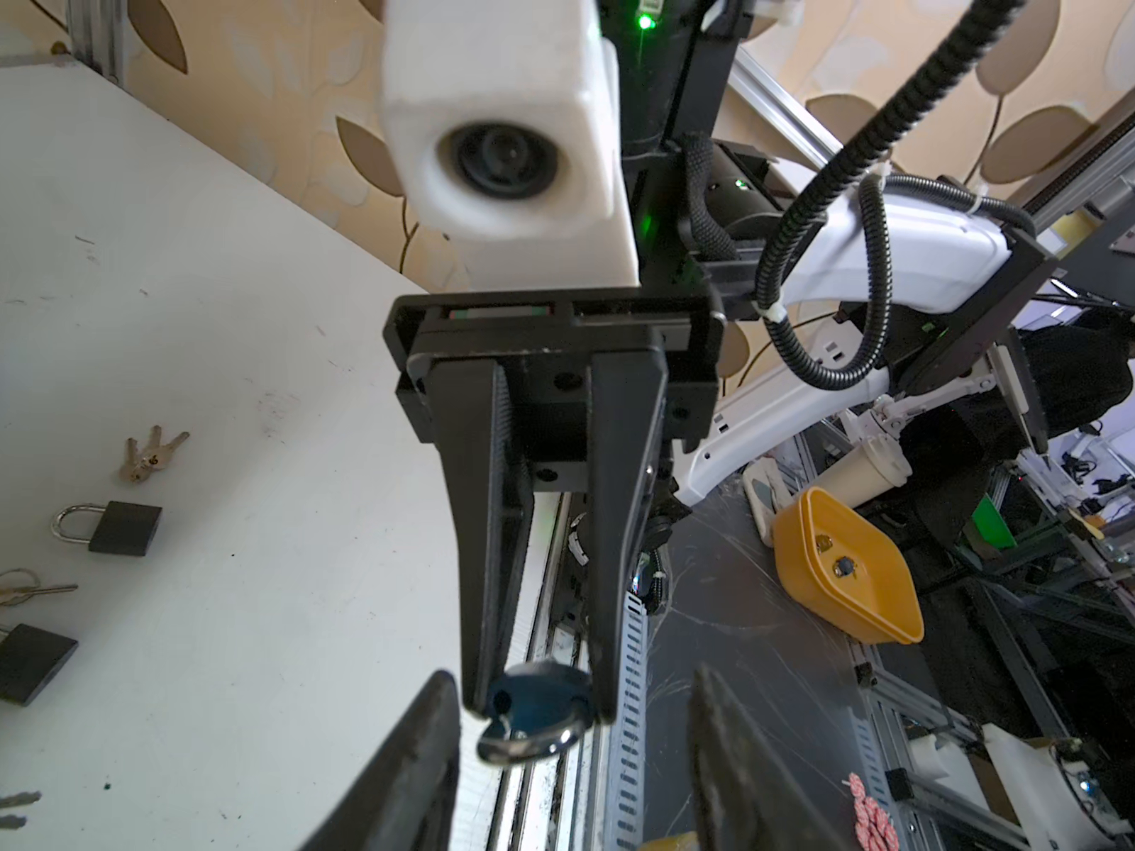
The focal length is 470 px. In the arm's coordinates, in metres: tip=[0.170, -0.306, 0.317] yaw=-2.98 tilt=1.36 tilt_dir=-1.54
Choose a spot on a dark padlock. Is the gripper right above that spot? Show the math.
Dark padlock: at (125, 530)
Going straight down, the gripper lands at: (548, 717)
Gap right in the picture ~ -0.176 m
Gap up in the picture ~ 0.159 m
Picture right, in the arm's axes = (cos(yaw), sin(yaw)) = (cos(-2.98), sin(-2.98)) = (-0.987, -0.161)
Picture up, in the arm's axes = (-sin(yaw), cos(yaw)) = (0.161, -0.987)
Move = gap right * picture right + gap up * picture up = -0.176 * (-0.987, -0.161) + 0.159 * (0.161, -0.987) = (0.199, -0.129) m
New position = tip + move = (0.170, -0.306) + (0.199, -0.129) = (0.369, -0.435) m
Distance to move = sqrt(0.199**2 + (-0.129)**2) = 0.237 m
Lined up (within 0.02 m)? 0.237 >= 0.02, so no
